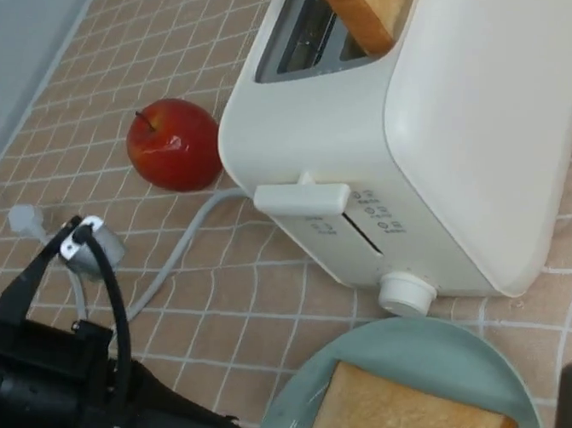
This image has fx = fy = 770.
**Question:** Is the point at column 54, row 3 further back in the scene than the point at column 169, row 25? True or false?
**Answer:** True.

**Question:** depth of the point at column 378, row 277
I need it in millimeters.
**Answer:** 429

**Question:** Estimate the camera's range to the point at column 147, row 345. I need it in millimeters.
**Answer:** 619

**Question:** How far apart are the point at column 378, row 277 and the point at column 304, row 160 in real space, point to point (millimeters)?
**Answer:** 104

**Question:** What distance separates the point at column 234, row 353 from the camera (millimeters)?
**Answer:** 550

